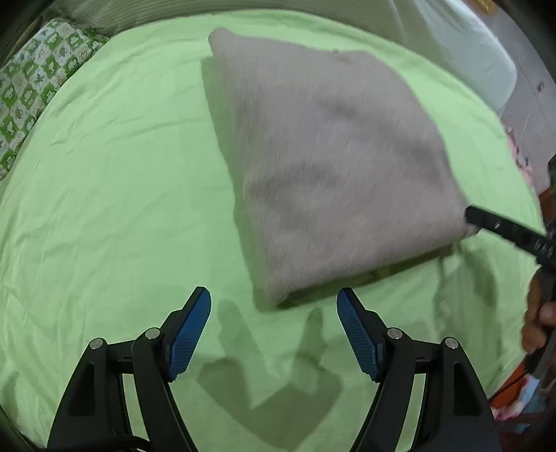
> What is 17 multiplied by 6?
17 multiplied by 6 is 102.
> Estimate how far pixel x=270, y=286 lies from the green bedsheet @ x=104, y=194 in the physical scene. Report lengths in millimetres. Answer in a sentence.
The distance separating the green bedsheet @ x=104, y=194 and pixel x=270, y=286 is roughly 166 mm.
> Which of pixel x=237, y=236 and pixel x=131, y=78 is at the front, depth-wise? Answer in a sentence.
In this photo, of pixel x=237, y=236 and pixel x=131, y=78, the one closer to the camera is pixel x=237, y=236.
> Find the depth of the green bedsheet @ x=104, y=194. Report lengths in millimetres. Answer in a sentence.
From where the picture was taken, the green bedsheet @ x=104, y=194 is about 145 mm away.
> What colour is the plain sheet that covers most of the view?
The plain sheet is light green.
> Give me the depth of pixel x=285, y=91. Report lengths in millimetres. Answer in a sentence.
In camera coordinates, pixel x=285, y=91 has a depth of 134 mm.
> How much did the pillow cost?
The photo can't show what the pillow cost, so I can't tell.
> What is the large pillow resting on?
The pillow is resting on a plain sheet spread over a flat surface.
